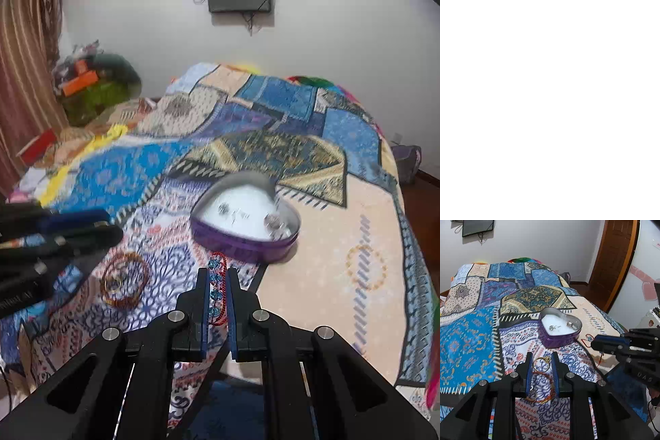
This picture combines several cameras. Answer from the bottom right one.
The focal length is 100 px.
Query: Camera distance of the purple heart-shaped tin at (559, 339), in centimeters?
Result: The purple heart-shaped tin at (559, 339) sits about 19.6 centimeters away.
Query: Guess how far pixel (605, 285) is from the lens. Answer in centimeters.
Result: 166.4 centimeters.
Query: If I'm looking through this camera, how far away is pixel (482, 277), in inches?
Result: About 18.0 inches from the camera.
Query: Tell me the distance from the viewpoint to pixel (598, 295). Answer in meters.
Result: About 1.906 meters.
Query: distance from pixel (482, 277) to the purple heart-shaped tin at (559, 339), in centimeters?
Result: They're about 58.8 centimeters apart.
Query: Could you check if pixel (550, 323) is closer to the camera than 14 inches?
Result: yes
